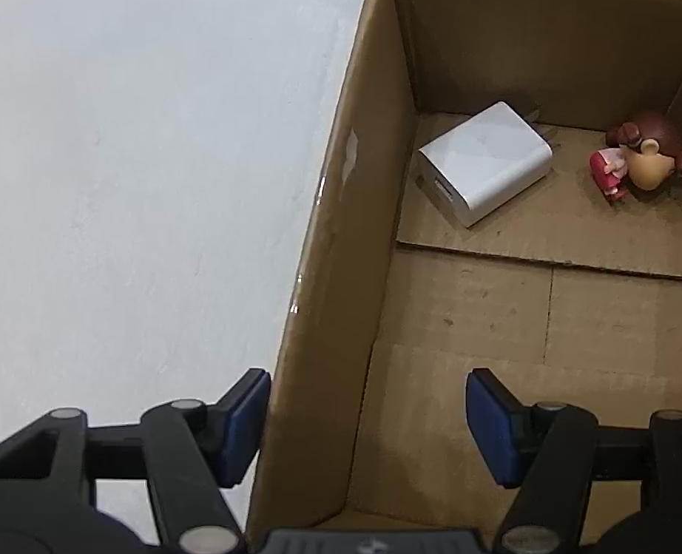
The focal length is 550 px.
The distance from the camera to pixel (287, 345) is 146 mm.
The range from the camera to pixel (648, 269) is 202 mm.
The distance from the camera to pixel (436, 420) is 209 mm.
Pixel (139, 18) has a depth from the camera of 346 mm.
From pixel (287, 345) to pixel (139, 18) it is 314 mm.
